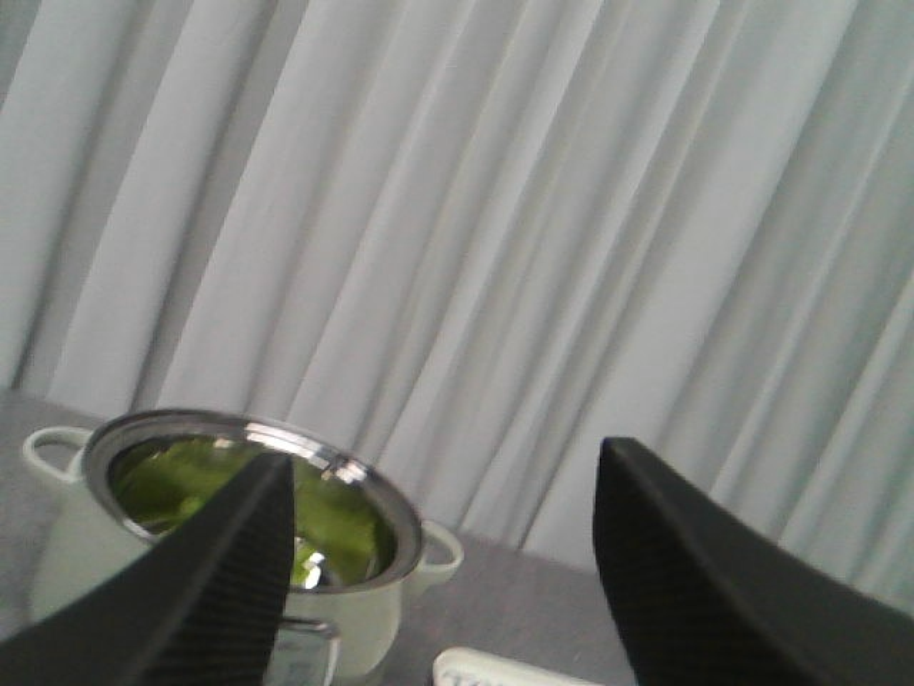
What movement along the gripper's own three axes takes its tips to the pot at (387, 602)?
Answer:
1.1 inches left, 10.3 inches down, 9.7 inches forward
